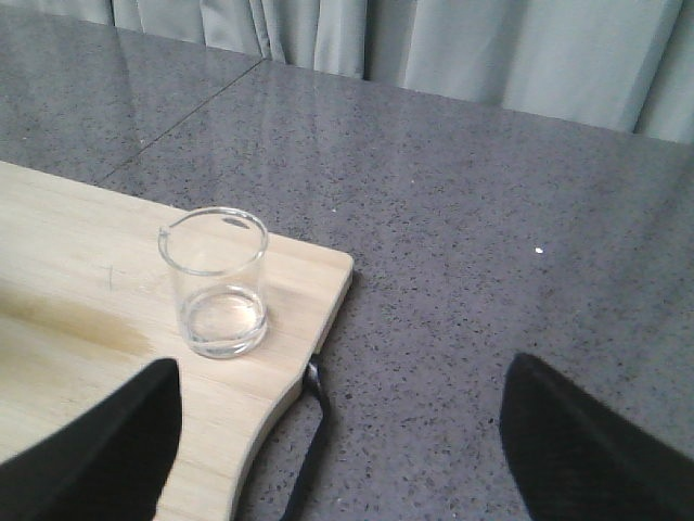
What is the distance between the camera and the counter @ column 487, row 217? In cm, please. Roughly 41.3 cm from the viewpoint.
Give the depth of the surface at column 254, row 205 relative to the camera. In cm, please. Approximately 39.9 cm.
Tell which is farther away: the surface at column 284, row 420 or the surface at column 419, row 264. I'd go with the surface at column 419, row 264.
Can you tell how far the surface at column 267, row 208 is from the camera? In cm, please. About 39.8 cm.
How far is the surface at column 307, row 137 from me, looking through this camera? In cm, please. About 49.0 cm from the camera.
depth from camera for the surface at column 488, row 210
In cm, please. Around 42.2 cm.
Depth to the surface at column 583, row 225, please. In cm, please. Roughly 41.5 cm from the viewpoint.
